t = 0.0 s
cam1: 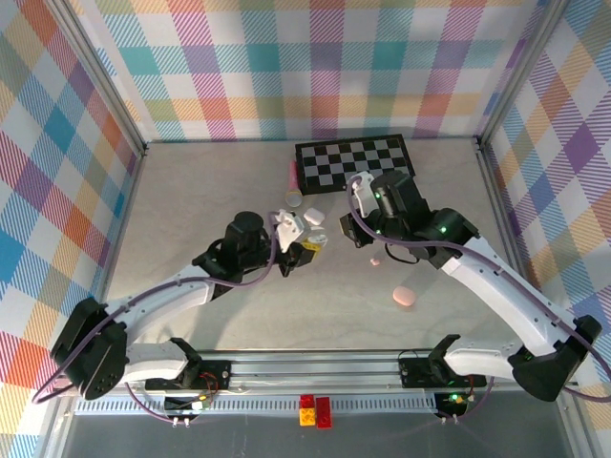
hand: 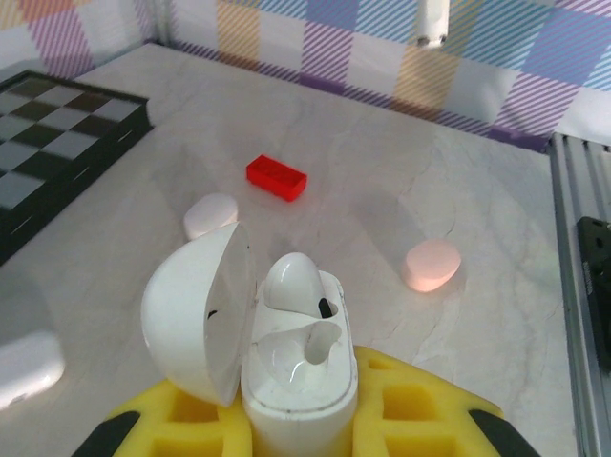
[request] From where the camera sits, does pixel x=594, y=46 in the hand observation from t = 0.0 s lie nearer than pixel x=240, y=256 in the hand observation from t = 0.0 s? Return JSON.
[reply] {"estimate": false}
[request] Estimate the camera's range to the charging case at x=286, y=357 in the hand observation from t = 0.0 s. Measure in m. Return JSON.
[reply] {"estimate_m": 0.064}
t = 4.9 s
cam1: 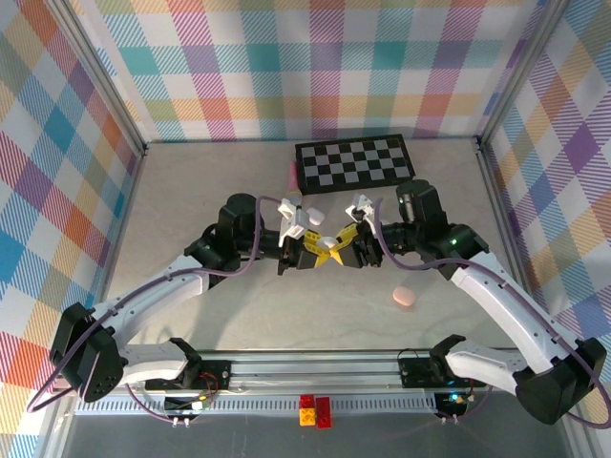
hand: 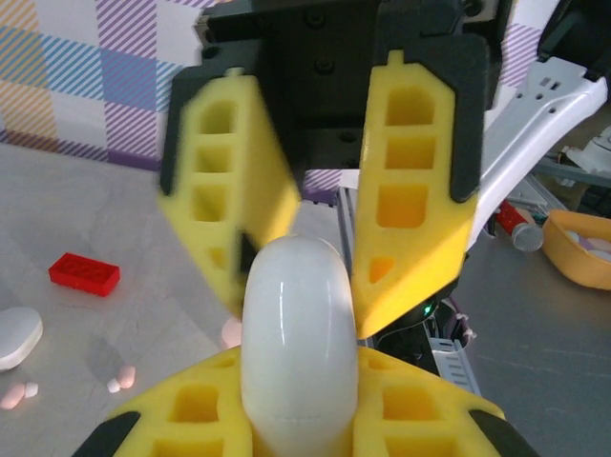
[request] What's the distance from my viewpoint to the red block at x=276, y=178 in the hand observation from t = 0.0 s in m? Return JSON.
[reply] {"estimate_m": 0.415}
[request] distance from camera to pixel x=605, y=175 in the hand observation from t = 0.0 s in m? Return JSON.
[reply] {"estimate_m": 0.517}
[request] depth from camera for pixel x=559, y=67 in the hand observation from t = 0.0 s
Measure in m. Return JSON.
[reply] {"estimate_m": 0.537}
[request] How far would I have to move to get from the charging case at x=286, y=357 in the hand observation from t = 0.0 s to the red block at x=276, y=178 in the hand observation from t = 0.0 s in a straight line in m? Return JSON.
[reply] {"estimate_m": 0.361}
